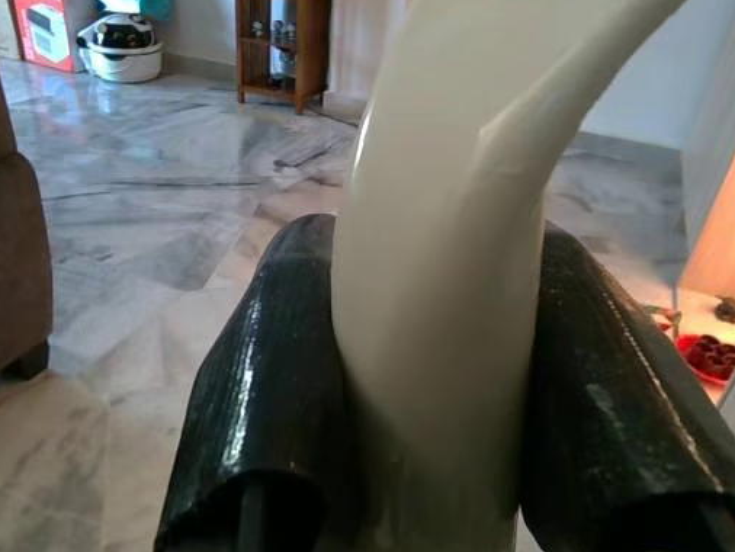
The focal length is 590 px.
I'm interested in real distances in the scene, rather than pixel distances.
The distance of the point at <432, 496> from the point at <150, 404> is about 112.3 cm.
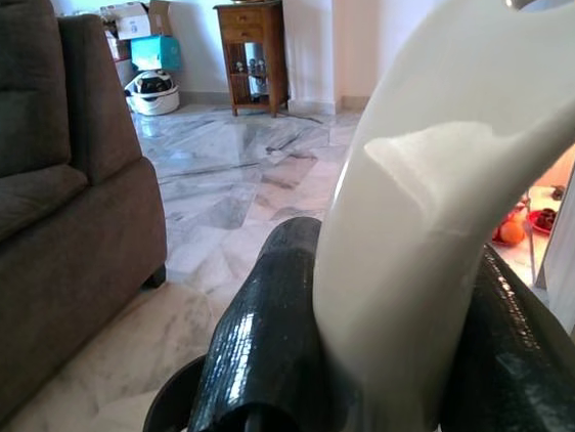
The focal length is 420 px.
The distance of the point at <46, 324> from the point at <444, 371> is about 110.8 cm.
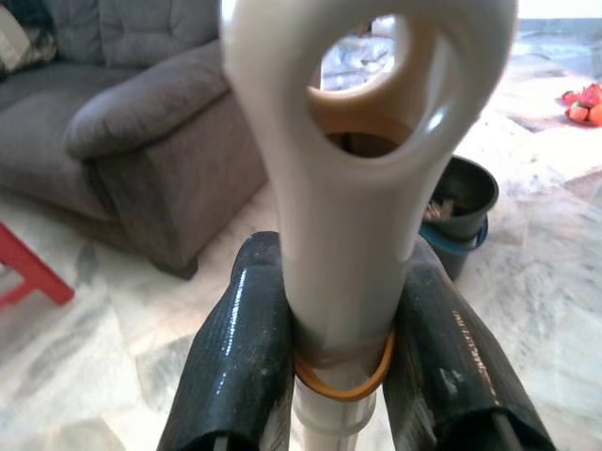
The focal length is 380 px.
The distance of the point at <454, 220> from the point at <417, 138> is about 79.0 cm.
